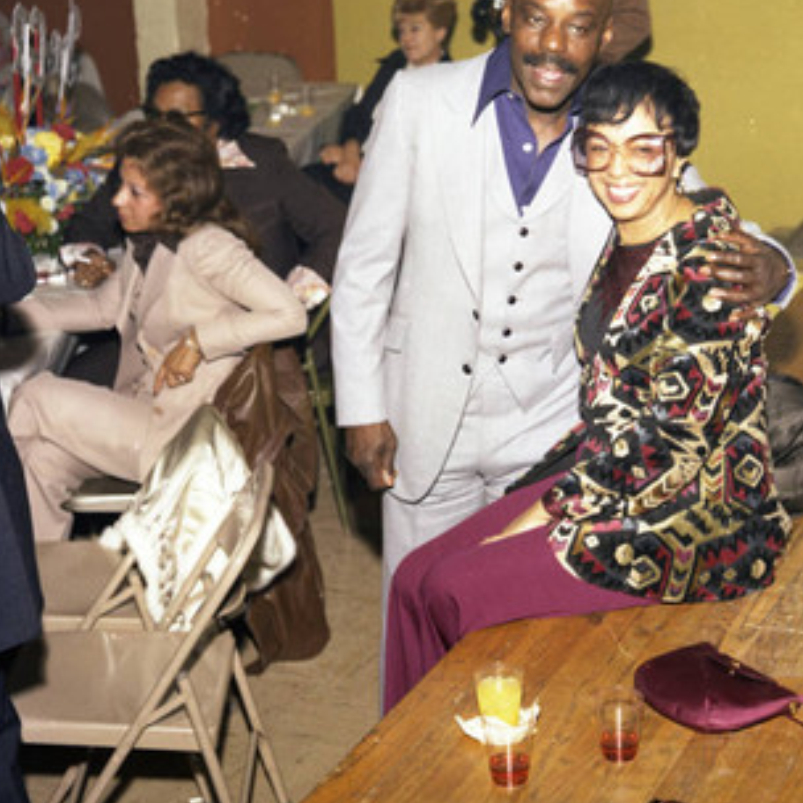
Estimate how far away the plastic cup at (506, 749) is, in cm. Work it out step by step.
Edge pixels: (501, 720), (510, 791)
True size ≈ 10.2 cm
Apparent size = √((510 − 501)² + (791 − 720)²) = 72 px
Focal length ≈ 1680 px
Depth = focal length × true size / apparent size = 1680 × 10.2 / 72 = 238.0 cm
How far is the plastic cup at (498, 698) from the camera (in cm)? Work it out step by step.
Edge pixels: (500, 662), (500, 722)
True size ≈ 8.8 cm
Apparent size = 722 − 662 = 60 px
Depth = focal length × true size / apparent size = 1680 × 8.8 / 60 = 246.4 cm
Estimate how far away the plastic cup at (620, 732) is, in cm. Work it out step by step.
Edge pixels: (623, 691), (617, 764)
True size ≈ 10.7 cm
Apparent size = √((623 − 617)² + (764 − 691)²) = 73 px
Depth = focal length × true size / apparent size = 1680 × 10.7 / 73 = 246.2 cm
